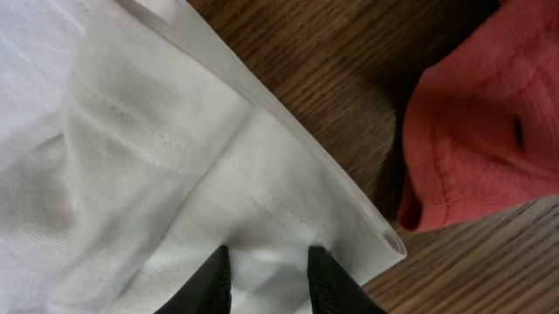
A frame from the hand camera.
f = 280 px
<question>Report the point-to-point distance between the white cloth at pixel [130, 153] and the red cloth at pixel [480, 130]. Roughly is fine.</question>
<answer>Around 10cm</answer>
